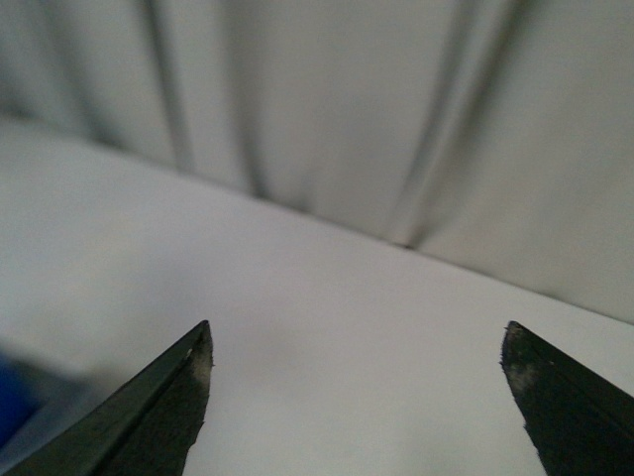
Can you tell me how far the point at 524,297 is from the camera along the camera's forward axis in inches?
17.31

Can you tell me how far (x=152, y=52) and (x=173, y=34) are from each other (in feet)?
0.15

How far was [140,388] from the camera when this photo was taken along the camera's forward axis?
7.4cm

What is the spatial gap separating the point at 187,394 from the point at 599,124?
34.1 centimetres

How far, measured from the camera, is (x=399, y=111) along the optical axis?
0.35 m

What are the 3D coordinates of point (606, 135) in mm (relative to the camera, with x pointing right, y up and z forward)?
(221, 82, 298)

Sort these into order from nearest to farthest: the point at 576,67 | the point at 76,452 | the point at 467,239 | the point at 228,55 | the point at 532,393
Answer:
1. the point at 76,452
2. the point at 532,393
3. the point at 576,67
4. the point at 228,55
5. the point at 467,239

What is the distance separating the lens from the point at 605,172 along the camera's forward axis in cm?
31.7

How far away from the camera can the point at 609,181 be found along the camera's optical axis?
32.2 centimetres

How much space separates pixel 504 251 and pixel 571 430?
1.242 feet

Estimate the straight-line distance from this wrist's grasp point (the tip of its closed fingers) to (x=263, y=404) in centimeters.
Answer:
25.4

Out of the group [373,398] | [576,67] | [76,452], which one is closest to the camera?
[76,452]

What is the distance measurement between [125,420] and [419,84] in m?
0.33

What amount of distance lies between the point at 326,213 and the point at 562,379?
16.77 inches

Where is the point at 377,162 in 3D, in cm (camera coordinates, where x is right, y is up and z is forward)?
(6.1, 8.1, 39.9)

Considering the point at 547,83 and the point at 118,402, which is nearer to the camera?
the point at 118,402

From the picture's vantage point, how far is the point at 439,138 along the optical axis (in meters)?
0.35

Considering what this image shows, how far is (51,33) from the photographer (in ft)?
1.57

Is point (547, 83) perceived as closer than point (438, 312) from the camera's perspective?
Yes

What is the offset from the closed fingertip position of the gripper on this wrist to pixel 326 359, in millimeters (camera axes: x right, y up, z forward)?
(0, -84, 259)

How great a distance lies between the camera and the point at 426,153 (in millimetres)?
366

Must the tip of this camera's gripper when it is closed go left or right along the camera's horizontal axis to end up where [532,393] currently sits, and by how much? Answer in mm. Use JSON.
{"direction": "right", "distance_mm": 39}

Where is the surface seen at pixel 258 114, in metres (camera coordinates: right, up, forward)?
(-0.066, 0.142, 0.435)

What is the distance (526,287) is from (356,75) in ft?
0.99

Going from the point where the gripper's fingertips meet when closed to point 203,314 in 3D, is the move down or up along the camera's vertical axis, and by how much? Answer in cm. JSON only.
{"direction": "down", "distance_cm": 4.9}

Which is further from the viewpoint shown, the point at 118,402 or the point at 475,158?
the point at 475,158

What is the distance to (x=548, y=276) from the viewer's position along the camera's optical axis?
420mm
